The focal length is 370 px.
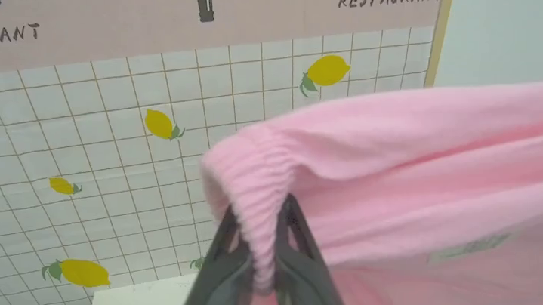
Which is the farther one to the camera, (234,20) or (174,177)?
(174,177)

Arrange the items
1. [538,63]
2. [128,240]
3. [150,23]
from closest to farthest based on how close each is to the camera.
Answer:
[150,23] < [128,240] < [538,63]

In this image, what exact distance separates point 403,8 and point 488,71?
45.0cm

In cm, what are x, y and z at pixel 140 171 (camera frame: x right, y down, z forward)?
(-22.3, 3.2, 61.4)

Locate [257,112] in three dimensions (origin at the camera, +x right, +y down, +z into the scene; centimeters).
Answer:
(-2.3, -6.7, 61.7)

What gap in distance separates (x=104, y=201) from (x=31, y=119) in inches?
7.07

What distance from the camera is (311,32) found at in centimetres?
57.7

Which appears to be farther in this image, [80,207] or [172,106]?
[80,207]

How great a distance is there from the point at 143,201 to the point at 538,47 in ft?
3.194

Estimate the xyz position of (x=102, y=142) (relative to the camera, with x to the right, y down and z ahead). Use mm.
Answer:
(-268, -17, 572)

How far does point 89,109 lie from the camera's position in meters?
0.541

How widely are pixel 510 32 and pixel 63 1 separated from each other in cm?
91.4

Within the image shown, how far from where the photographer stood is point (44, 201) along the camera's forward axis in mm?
594

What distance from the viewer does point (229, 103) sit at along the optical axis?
1.960 feet

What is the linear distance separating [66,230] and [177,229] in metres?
0.198

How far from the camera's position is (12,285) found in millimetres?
662

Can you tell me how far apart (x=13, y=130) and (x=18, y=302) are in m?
0.393

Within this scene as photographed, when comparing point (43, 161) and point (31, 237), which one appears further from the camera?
point (31, 237)

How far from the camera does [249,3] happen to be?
20.94 inches

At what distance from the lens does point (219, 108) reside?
59.6 centimetres

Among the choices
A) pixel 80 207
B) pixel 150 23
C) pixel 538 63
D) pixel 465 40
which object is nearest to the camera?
pixel 150 23

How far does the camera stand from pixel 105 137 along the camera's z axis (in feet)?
1.864

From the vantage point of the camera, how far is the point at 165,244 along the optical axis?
709 millimetres
